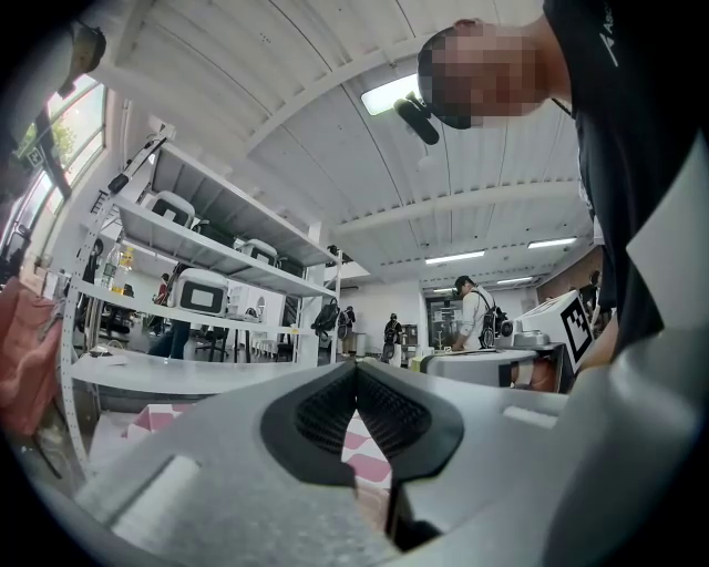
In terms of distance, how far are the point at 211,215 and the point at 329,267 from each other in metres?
4.97

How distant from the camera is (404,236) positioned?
3.48m

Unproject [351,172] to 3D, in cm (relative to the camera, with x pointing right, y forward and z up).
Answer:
(-5.0, 204.7, 148.8)

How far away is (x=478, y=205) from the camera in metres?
2.11

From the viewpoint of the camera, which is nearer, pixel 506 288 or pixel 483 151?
pixel 483 151

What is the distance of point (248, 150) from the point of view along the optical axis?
1.41m

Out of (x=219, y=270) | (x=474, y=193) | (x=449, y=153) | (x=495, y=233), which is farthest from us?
(x=495, y=233)

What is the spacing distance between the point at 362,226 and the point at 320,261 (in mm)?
1197

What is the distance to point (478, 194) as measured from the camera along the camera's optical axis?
6.723 ft

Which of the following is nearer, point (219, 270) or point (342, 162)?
point (219, 270)

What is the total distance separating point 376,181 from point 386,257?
2531mm

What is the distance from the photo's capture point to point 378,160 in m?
1.84

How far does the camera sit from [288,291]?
198.0cm

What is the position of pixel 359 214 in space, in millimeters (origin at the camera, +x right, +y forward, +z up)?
(75, 2912, 1214)

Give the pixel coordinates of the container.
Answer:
(374,511)

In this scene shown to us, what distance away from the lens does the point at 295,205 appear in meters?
2.30

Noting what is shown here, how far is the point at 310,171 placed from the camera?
202.0cm

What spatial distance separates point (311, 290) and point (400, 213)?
1923 mm
